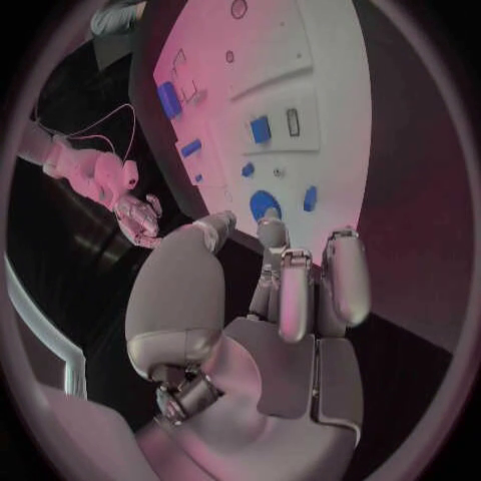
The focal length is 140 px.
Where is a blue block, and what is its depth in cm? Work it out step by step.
Position in the image: (260, 127)
Endpoints: (258, 118), (263, 143)
Apparent size = sqrt((263 - 258)**2 + (143 - 118)**2) = 25 px
Actual size ~ 2.3 cm
Depth = focal length * actual size / apparent size = 140 * 2.3 / 25 = 12.9 cm
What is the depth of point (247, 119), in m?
0.152
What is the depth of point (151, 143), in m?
0.447
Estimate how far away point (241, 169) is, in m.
0.226
